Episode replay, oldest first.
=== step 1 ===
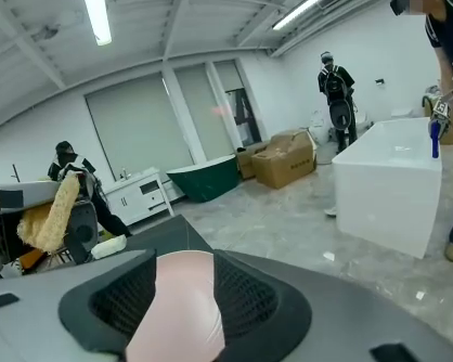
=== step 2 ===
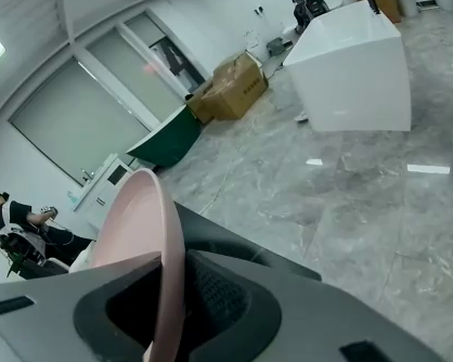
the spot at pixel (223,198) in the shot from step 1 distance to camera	258 cm
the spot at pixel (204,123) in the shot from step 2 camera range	276 cm
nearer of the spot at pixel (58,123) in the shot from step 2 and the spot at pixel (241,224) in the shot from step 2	the spot at pixel (241,224) in the shot from step 2
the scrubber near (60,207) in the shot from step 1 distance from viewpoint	12 cm
